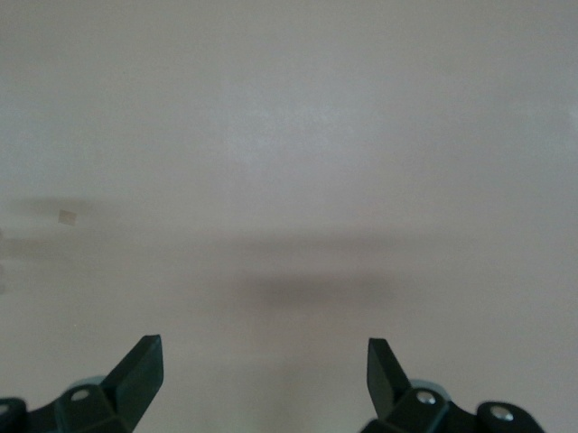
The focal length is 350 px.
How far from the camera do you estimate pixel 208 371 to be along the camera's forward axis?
2.023 feet

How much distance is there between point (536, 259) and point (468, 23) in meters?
0.392

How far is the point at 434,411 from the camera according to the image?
98 millimetres

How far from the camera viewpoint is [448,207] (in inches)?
22.31

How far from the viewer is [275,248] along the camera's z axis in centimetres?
58.6

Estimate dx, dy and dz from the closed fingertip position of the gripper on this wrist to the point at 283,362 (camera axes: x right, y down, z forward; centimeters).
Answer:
(-0.3, 19.3, 44.5)

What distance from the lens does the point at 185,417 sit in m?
0.628

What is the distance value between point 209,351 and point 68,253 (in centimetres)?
29.9

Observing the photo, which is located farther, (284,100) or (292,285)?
(292,285)

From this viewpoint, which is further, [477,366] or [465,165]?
[477,366]

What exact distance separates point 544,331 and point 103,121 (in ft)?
2.676

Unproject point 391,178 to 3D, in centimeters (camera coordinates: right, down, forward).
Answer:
(16.2, -6.4, 56.5)

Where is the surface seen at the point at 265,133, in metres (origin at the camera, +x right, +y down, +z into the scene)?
(-0.042, -0.135, 0.563)

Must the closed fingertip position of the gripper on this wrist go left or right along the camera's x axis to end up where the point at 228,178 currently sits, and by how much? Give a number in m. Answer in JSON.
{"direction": "left", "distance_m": 0.093}

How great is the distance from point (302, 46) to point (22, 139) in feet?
1.602

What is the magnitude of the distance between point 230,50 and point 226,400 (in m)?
0.597

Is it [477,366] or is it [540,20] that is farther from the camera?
[477,366]

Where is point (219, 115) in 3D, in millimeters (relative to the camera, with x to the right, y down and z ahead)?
(-117, -165, 563)

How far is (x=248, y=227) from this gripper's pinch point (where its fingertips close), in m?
0.426

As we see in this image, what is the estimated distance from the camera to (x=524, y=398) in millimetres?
599

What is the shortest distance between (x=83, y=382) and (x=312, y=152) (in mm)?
579

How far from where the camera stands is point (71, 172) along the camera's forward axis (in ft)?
1.914

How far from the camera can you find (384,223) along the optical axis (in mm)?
574

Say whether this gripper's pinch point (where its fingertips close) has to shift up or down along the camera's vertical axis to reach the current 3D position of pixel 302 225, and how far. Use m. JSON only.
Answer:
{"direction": "up", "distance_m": 0.046}

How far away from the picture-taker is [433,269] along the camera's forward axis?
0.580 metres
